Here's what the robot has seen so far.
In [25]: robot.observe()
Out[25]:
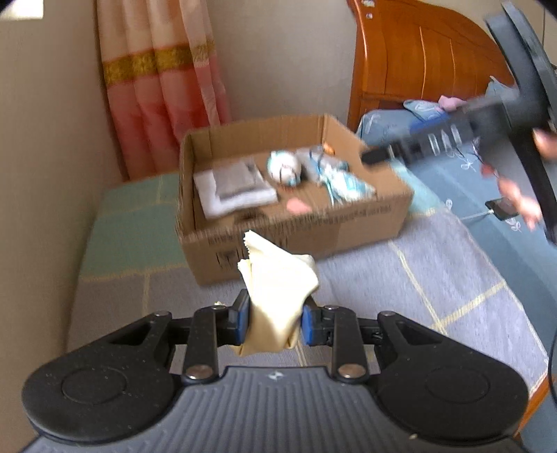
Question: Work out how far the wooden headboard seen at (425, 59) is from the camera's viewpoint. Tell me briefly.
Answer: Roughly 87.4 cm from the viewpoint.

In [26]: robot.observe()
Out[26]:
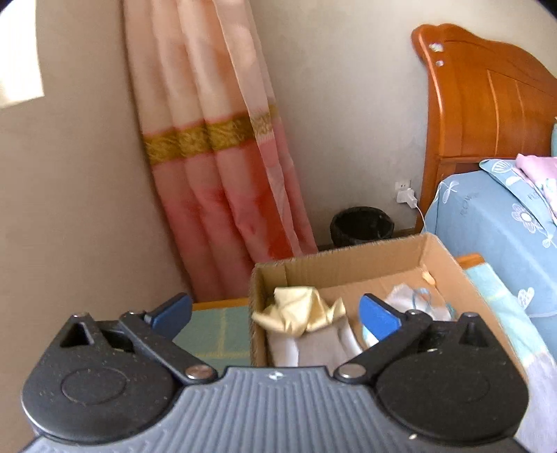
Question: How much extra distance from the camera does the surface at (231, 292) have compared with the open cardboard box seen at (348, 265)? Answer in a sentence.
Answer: It's 32.5 cm farther away.

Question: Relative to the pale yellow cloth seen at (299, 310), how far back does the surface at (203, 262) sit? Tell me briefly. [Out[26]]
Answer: Roughly 33.5 cm farther from the camera.

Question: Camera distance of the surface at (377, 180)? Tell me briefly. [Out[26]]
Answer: Roughly 104.2 cm.

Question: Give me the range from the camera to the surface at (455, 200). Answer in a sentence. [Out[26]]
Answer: I'd say 76.4 cm.

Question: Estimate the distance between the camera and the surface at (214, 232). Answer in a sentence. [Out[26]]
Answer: I'd say 57.6 cm.

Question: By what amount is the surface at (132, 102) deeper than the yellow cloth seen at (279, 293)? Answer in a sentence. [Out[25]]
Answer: That's about 38.0 cm.

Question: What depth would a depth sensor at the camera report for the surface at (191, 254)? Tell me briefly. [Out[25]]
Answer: Around 22.5 cm.

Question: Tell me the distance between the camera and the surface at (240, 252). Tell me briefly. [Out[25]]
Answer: Somewhere near 24.2 cm.

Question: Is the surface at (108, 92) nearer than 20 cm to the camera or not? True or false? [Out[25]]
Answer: false

